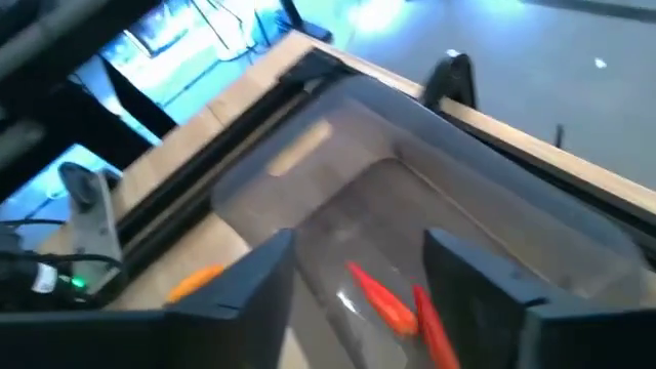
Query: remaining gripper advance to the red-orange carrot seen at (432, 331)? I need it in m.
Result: 0.057 m forward.
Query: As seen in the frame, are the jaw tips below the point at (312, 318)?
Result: No.
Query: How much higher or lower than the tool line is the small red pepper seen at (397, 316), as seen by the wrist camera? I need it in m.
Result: 0.096 m down relative to the gripper axis.
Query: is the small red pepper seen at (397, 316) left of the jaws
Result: no
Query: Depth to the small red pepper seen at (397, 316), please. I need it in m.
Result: About 0.210 m.
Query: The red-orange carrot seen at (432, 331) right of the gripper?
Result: yes
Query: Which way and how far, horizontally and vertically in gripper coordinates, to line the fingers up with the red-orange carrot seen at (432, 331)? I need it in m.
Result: You'd move 0.047 m right and 0.094 m down.
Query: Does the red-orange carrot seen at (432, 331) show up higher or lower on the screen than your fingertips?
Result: The red-orange carrot seen at (432, 331) is lower in the 2D image.
